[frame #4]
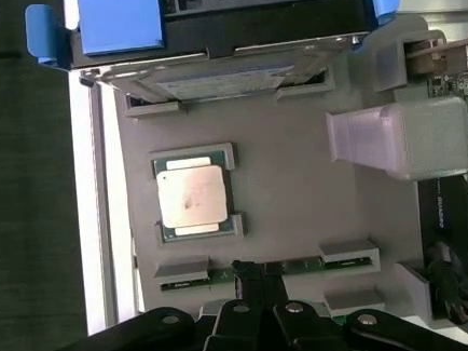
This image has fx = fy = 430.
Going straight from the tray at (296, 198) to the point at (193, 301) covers 0.101 m.
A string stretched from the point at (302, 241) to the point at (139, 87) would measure 0.163 m.
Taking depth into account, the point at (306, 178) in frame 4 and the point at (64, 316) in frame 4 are 1.097 m apart.
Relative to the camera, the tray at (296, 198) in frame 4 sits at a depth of 0.291 m.
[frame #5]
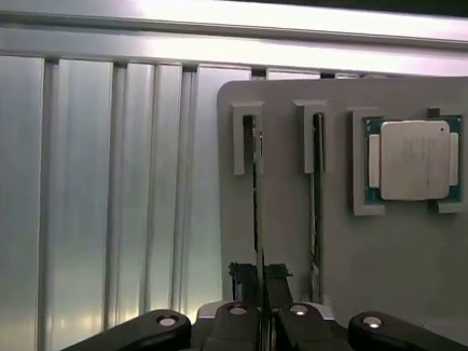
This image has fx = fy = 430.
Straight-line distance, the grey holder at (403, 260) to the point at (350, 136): 0.079 m.
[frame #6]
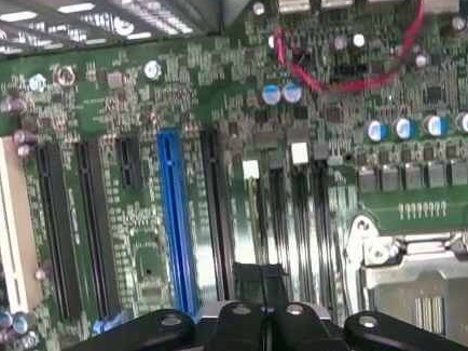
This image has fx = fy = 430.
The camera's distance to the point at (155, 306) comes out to 0.221 m.
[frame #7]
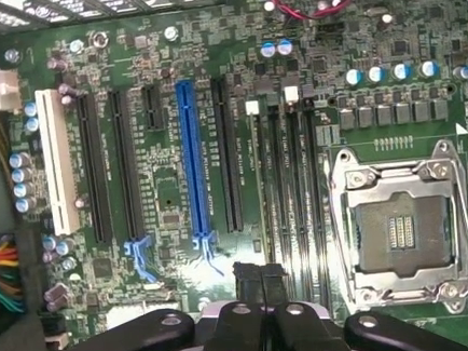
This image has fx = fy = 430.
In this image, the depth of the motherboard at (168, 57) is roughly 0.248 m.
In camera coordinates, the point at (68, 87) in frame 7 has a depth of 0.246 m.
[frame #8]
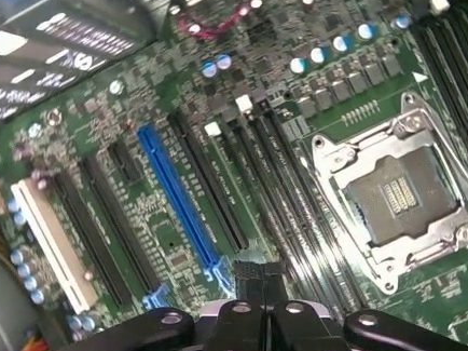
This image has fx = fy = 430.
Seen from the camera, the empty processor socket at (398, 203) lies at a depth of 0.243 m.
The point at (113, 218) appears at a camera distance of 0.254 m.
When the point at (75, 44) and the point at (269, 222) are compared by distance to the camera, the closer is the point at (75, 44).
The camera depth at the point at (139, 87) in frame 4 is 0.185 m.
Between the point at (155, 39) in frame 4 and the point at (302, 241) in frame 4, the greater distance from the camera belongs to the point at (302, 241) in frame 4.
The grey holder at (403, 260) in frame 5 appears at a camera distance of 0.247 m.
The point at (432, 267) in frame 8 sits 0.249 m from the camera.
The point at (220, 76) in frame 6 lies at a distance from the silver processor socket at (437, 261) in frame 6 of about 0.132 m.
